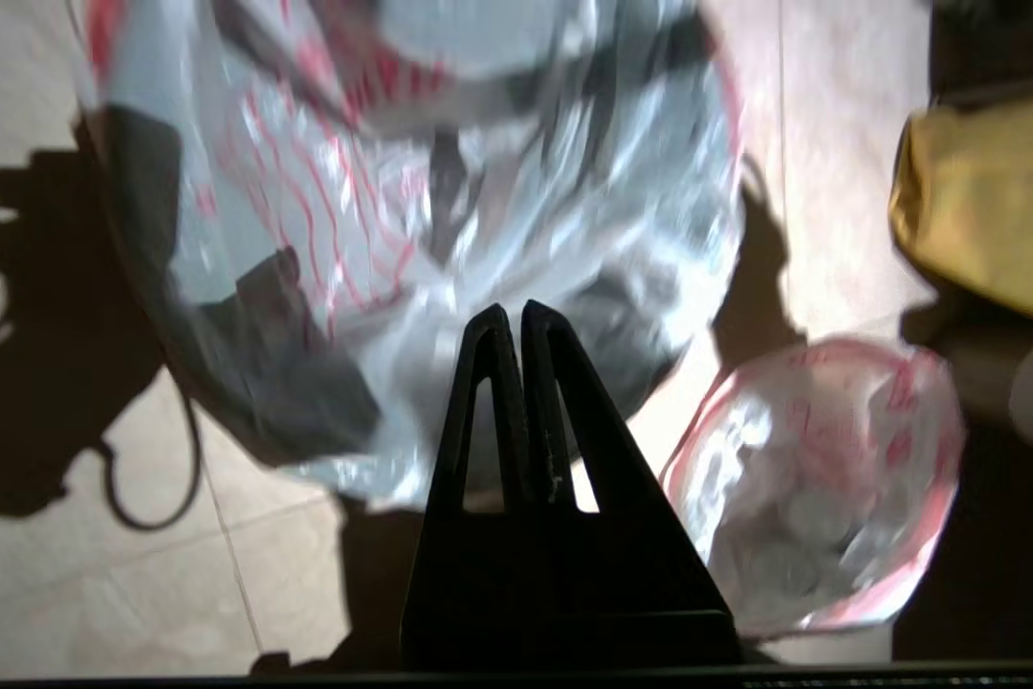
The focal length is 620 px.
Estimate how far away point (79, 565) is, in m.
0.466
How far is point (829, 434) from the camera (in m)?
0.595
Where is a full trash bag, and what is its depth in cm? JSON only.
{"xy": [814, 478], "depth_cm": 60.4}
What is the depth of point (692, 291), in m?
0.283
